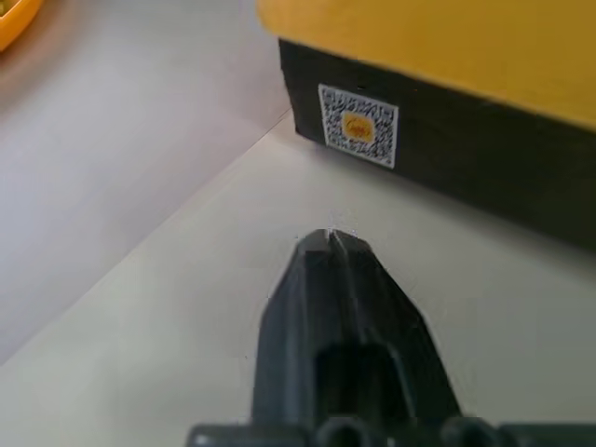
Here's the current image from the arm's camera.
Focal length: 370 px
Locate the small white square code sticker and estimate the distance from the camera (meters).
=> (358, 127), 0.112 m
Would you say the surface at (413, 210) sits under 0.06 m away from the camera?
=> No.
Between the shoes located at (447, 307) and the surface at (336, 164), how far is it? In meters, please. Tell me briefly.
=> No shoes in view, so I can't say.
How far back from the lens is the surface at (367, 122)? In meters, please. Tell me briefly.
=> 0.108 m, roughly.
